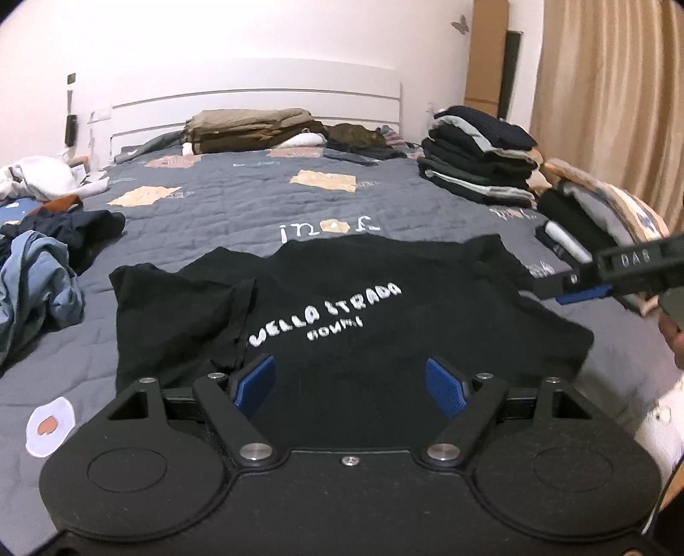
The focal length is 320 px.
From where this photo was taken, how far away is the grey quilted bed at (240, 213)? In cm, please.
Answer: ~63.5 cm
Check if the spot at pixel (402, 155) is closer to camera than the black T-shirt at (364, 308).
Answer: no
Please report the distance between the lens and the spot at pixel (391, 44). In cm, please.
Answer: ~163.1 cm
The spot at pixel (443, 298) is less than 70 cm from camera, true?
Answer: yes
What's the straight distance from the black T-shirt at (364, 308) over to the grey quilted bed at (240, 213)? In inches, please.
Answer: ~15.6 in
